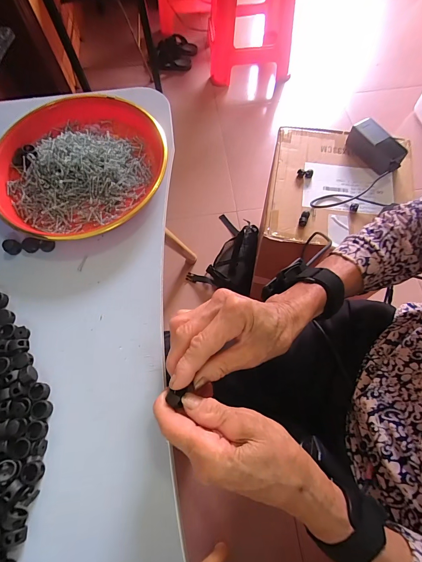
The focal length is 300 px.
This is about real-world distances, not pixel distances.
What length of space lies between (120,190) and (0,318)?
7.76 inches

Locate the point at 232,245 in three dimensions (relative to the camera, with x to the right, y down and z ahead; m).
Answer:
(0.080, -0.137, 1.133)

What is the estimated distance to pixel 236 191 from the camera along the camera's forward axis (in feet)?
4.129

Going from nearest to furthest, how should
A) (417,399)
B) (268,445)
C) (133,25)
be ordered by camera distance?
(268,445)
(417,399)
(133,25)

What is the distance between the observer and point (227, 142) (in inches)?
54.35

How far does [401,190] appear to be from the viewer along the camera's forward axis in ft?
2.255

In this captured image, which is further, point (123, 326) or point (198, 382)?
point (123, 326)

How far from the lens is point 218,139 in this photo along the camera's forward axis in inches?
54.65

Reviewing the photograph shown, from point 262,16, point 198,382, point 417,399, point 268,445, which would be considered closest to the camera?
point 268,445

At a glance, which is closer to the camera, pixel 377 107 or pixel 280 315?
pixel 280 315

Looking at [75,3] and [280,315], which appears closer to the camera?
[280,315]

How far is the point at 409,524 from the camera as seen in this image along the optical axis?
285 millimetres

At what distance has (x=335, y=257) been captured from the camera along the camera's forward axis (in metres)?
0.346

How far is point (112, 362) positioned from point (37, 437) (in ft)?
0.296

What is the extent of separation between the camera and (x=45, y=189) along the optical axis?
36.7 centimetres

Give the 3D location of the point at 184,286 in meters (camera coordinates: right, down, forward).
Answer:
(-0.100, 0.021, 1.102)

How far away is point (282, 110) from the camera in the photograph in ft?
5.837

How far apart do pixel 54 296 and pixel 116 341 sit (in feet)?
0.300

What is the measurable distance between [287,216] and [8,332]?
55.4 centimetres

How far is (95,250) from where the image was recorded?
35.3 cm

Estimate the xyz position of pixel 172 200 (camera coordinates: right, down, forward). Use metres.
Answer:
(-0.152, -0.321, 1.185)

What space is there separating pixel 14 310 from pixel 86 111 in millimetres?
284

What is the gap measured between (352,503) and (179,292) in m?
0.903
